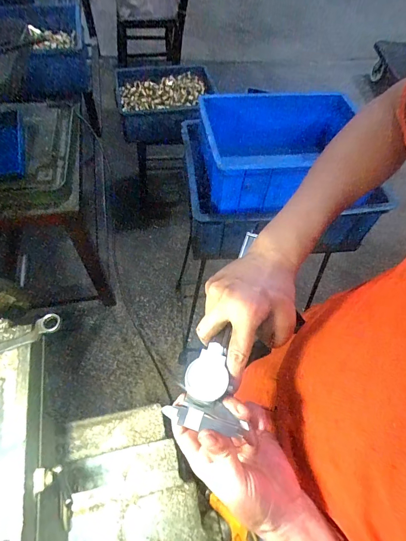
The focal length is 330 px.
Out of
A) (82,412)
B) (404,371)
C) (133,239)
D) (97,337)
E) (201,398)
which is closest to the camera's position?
(404,371)

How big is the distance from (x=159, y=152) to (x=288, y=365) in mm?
1286

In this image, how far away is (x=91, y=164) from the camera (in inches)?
53.69

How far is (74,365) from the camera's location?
1.265 m

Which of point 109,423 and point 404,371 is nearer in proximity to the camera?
point 404,371

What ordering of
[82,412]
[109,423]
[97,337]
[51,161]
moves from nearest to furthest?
[109,423], [51,161], [82,412], [97,337]

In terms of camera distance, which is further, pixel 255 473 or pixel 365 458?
pixel 255 473

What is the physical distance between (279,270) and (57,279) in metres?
1.231

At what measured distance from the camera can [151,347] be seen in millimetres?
1315

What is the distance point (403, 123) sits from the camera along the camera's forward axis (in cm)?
30.5

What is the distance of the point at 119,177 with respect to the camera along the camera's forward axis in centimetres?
144.2

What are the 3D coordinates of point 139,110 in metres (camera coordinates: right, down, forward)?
(-0.261, -0.658, 1.340)

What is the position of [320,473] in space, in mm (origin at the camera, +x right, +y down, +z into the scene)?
(105, 182, 292)

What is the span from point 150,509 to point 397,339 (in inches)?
19.09

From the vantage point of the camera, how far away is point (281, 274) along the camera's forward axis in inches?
12.44

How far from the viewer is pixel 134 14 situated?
6.279ft

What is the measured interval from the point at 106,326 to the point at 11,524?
102.8 cm

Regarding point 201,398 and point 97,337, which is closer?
point 201,398

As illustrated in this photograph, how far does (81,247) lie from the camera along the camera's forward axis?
4.532 feet

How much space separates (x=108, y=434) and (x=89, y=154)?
1.121 meters

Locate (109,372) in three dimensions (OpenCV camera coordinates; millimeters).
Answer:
(-363, 397, 1274)

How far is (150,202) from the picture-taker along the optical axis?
1.539 metres

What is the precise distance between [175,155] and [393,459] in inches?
55.81
